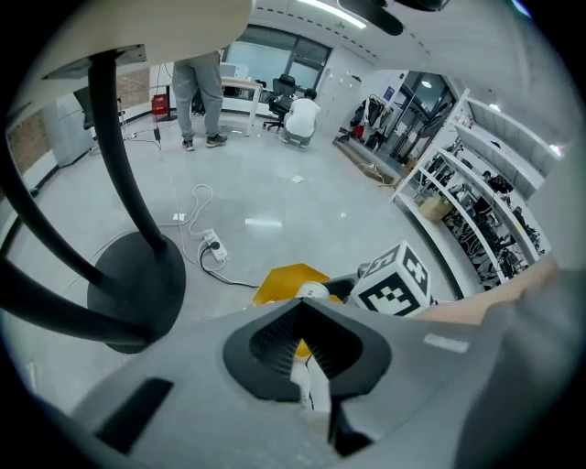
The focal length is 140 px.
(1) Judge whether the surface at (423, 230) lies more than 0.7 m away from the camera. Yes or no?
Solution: yes
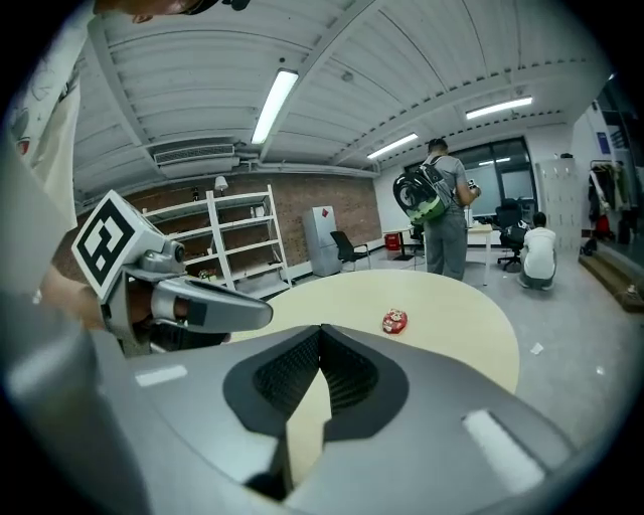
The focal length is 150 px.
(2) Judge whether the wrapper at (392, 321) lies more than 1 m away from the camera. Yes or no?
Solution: no
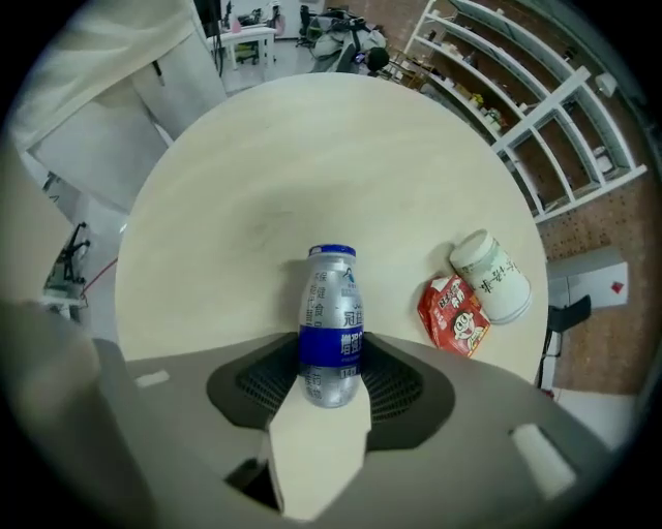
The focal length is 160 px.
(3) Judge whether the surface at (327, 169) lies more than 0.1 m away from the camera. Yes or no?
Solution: yes
